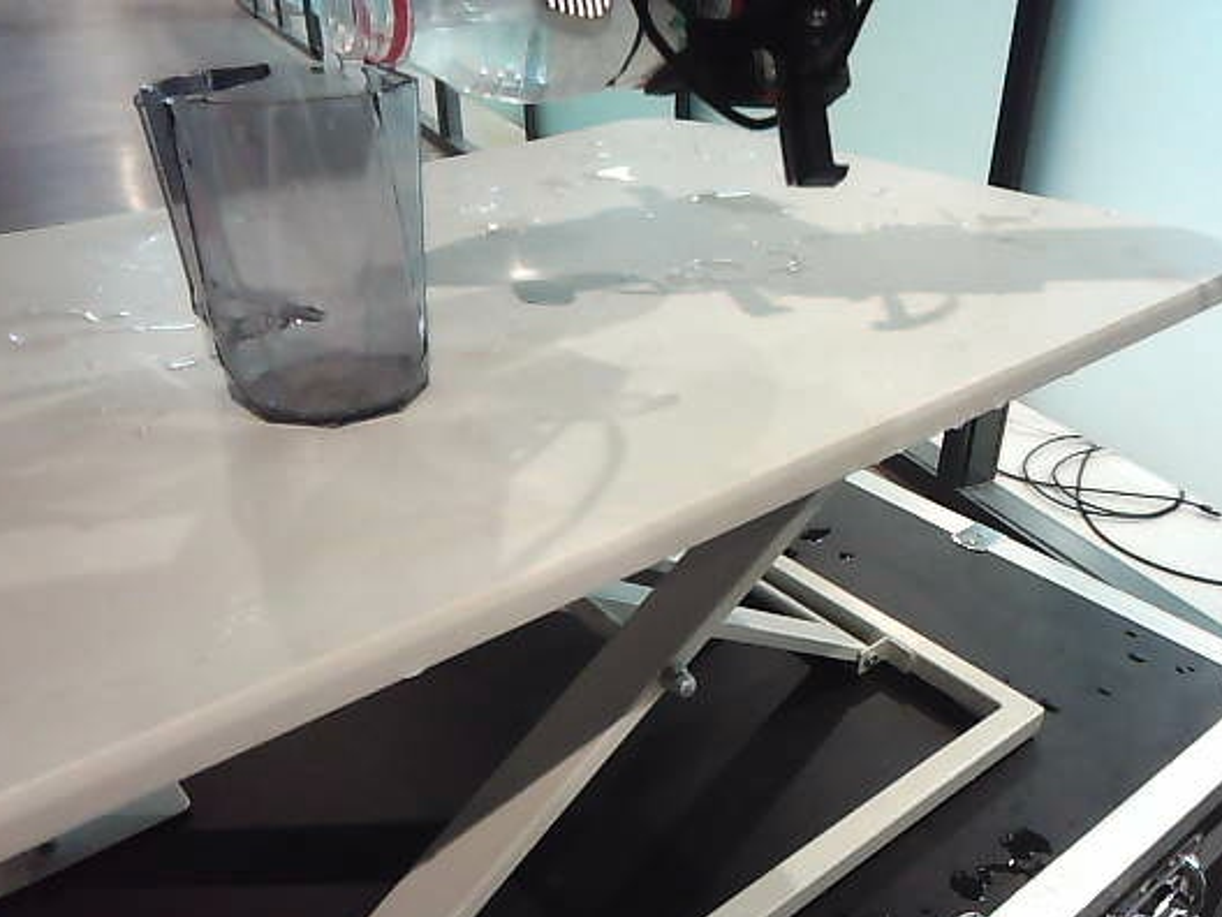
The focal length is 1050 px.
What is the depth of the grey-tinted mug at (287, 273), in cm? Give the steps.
True size ≈ 11.3 cm
Edges: (274, 71), (297, 422)
Size in the image = sqrt((297 - 274)^2 + (422 - 71)^2) = 352 px
Distance = focal length * true size / size in the image = 1050 * 11.3 / 352 = 33.7 cm
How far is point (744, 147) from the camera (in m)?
0.738
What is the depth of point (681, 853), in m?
0.593
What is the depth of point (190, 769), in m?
0.238
